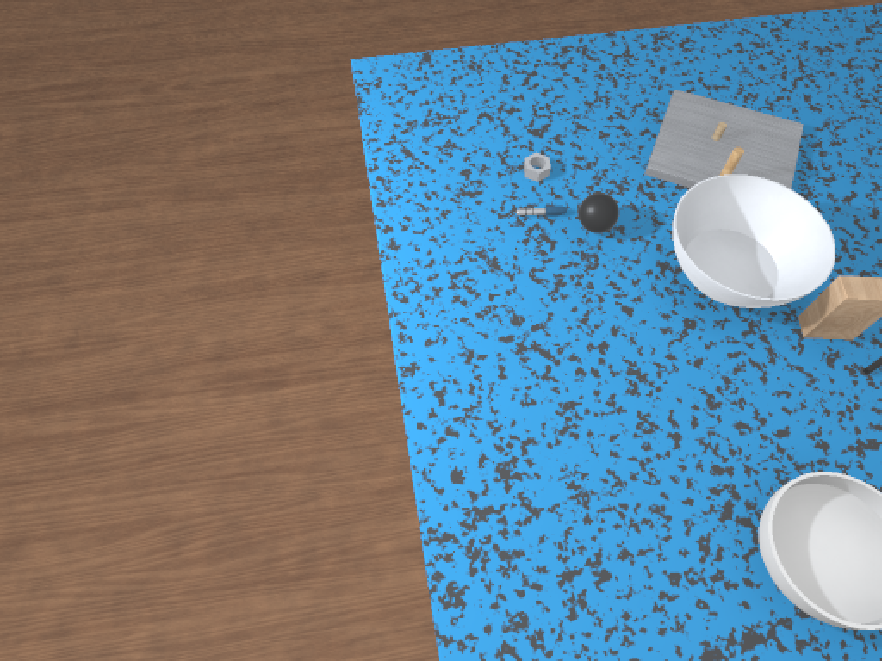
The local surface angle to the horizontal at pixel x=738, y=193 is 68 deg.
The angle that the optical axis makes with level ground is 61 deg.
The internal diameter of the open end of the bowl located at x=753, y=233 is 13.8 cm.
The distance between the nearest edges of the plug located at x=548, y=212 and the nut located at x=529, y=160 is 3.9 cm.
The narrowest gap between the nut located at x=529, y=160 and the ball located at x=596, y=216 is 5.9 cm.
